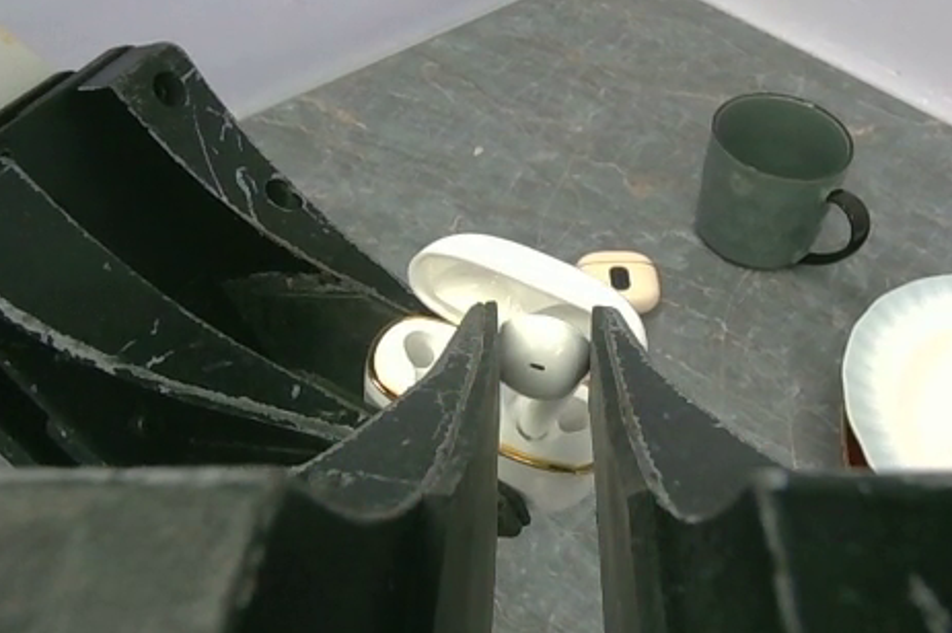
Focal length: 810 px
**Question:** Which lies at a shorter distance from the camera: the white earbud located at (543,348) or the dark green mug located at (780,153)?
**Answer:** The nearer one is the white earbud.

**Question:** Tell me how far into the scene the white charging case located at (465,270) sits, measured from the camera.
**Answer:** That's 0.167 m.

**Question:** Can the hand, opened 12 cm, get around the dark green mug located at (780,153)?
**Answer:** Yes

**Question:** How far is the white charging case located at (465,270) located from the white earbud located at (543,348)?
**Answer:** Around 0.032 m.

